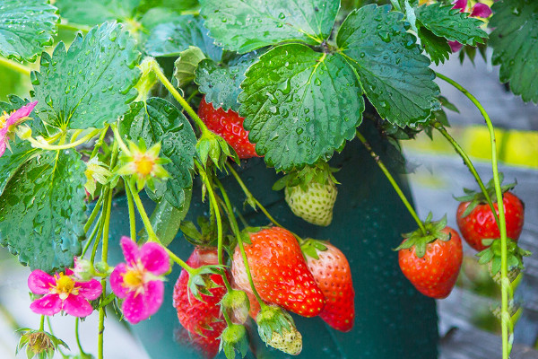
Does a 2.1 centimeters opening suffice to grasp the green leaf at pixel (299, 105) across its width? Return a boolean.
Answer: false
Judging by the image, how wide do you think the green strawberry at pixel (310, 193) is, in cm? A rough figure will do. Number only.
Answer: 2
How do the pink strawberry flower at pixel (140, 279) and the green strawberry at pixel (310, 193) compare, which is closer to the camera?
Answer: pink strawberry flower
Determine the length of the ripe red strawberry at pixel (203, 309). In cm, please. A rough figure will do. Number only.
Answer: 5
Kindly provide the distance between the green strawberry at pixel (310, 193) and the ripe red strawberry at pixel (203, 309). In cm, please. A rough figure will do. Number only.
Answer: 7
